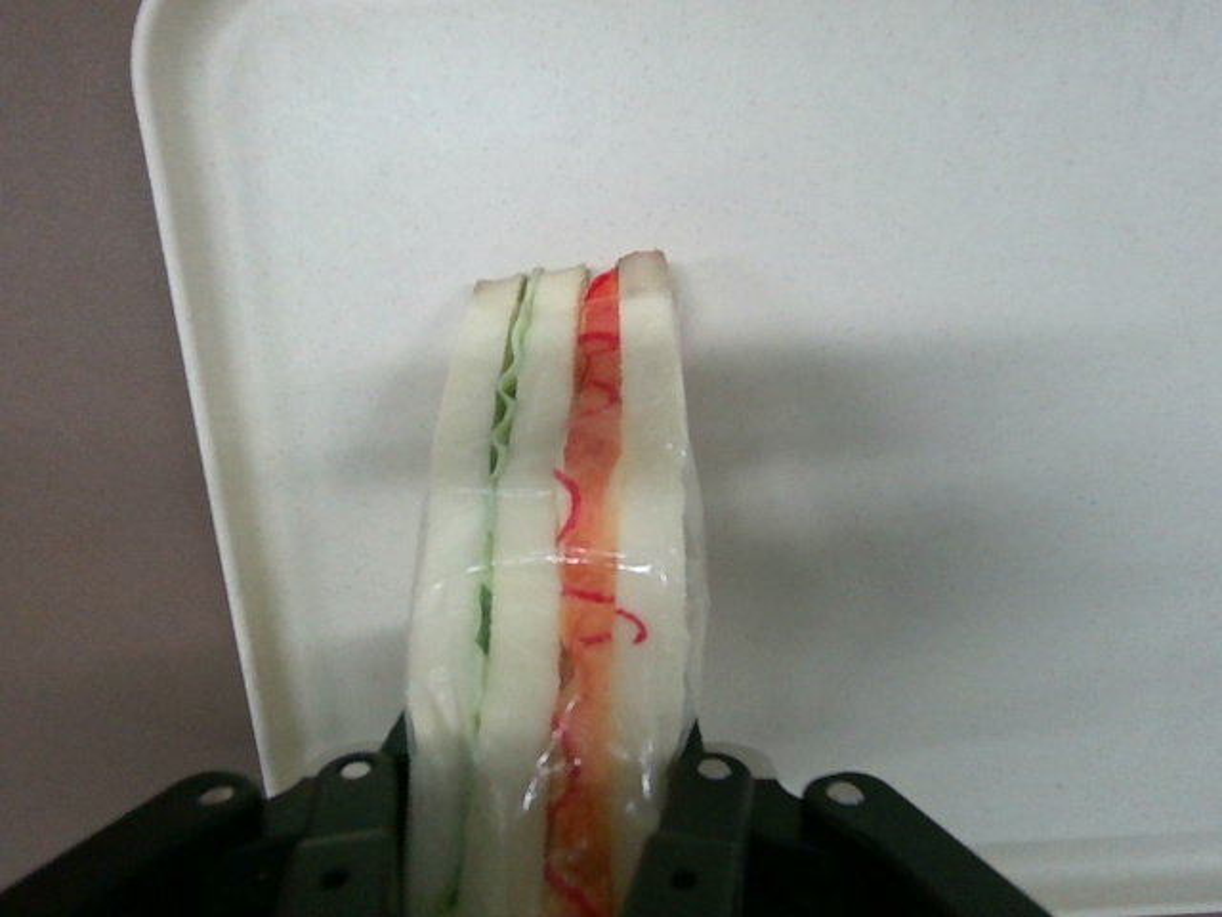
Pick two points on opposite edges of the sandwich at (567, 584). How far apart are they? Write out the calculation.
Actual span: about 4.8 cm
Endpoints: (415, 584), (705, 584)
Span in pixels = 705 - 415 = 290 px
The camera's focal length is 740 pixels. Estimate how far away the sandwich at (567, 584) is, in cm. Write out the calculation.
Depth = focal length * actual span / span in pixels = 740 * 4.8 / 290 = 12.2 cm
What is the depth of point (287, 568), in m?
0.194
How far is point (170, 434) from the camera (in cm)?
18.9
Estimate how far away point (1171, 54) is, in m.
0.171
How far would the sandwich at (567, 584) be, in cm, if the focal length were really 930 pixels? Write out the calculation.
Depth = focal length * actual span / span in pixels = 930 * 4.8 / 290 = 15.4 cm
